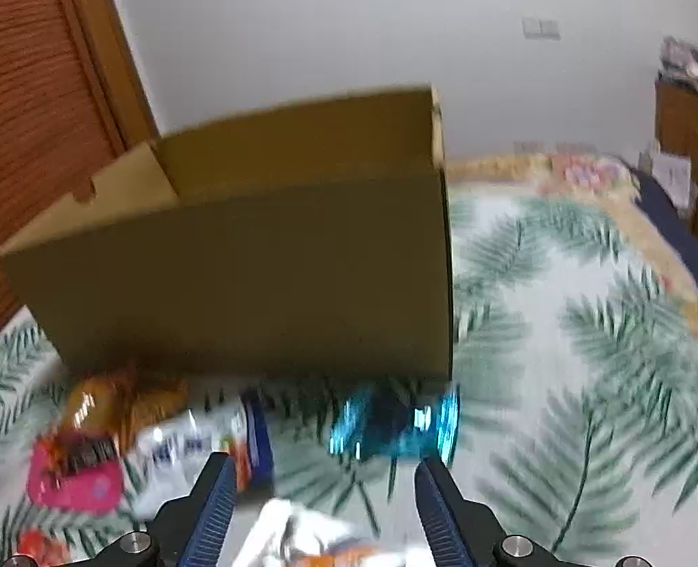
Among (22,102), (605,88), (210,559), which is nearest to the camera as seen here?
(210,559)

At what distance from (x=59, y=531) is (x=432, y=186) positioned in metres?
0.265

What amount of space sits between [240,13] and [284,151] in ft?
5.822

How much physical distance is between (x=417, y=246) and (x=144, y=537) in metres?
0.148

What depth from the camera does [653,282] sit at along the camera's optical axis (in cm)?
26.3

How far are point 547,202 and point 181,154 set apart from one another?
378mm

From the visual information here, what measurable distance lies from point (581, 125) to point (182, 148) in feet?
6.391

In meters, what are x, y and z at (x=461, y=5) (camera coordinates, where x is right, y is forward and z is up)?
(0.501, 1.521, 1.242)

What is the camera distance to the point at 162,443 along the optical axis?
196 mm

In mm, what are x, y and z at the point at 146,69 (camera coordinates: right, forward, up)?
(-1031, 1855, 1185)

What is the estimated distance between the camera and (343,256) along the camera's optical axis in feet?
0.615

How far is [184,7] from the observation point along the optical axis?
5.386 ft

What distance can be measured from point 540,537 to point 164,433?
197 millimetres

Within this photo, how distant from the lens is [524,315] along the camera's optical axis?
0.259 m

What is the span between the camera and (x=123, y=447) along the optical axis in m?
0.211

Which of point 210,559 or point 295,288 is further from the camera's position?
point 295,288

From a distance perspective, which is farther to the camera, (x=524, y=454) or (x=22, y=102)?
(x=22, y=102)

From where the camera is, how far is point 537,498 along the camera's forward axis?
15.6 cm

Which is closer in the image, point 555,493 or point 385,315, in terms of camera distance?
point 555,493

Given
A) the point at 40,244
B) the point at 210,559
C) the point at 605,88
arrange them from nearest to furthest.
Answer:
1. the point at 210,559
2. the point at 40,244
3. the point at 605,88

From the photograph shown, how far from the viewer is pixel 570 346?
228mm

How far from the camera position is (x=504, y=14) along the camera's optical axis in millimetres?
1504

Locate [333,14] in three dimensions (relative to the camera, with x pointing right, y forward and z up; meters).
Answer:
(-0.048, 1.631, 1.231)
